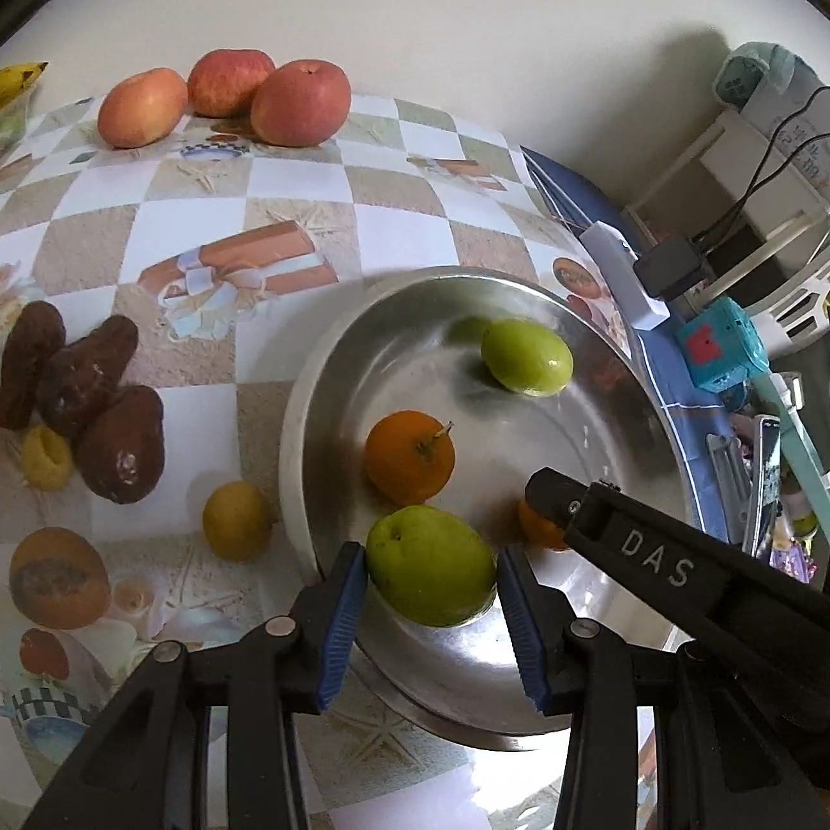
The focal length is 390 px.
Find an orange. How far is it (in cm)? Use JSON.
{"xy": [410, 457], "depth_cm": 14.1}
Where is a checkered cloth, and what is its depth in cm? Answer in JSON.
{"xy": [197, 211], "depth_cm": 16.0}
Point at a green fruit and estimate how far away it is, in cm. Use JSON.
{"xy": [526, 355], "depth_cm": 18.7}
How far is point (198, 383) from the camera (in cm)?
14.3
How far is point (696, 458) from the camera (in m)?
0.29
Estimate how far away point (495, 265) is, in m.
0.24
